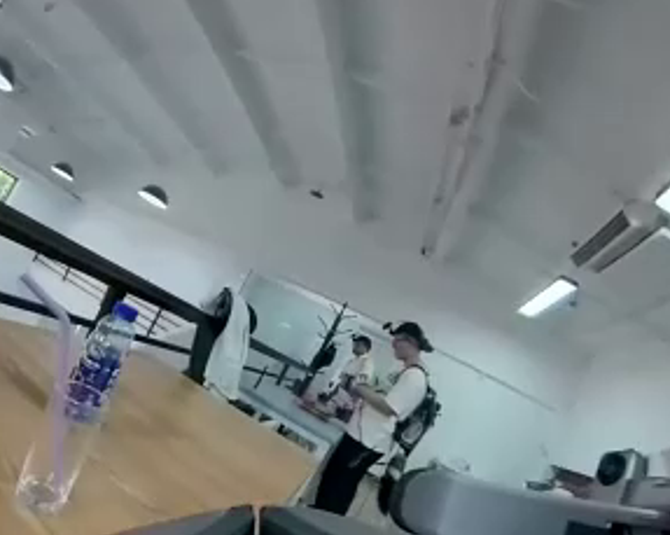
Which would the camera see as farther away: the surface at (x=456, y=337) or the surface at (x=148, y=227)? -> the surface at (x=148, y=227)
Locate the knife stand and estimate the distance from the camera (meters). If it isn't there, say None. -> None
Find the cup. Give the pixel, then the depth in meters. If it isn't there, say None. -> (x=47, y=454), 0.23 metres
